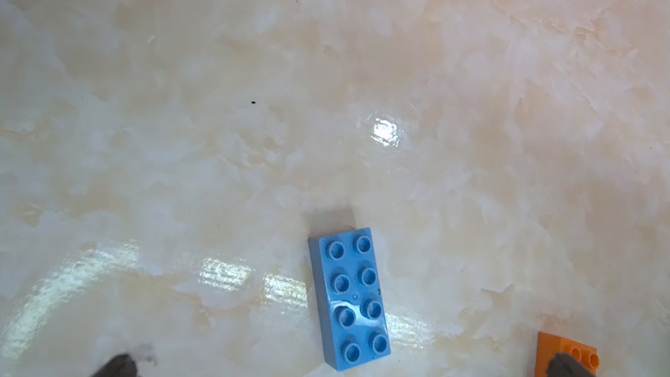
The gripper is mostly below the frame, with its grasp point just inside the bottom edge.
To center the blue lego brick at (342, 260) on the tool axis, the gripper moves 0.1 inches to the left and 2.9 inches down.
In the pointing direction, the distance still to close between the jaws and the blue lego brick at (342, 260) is 4.5 inches.
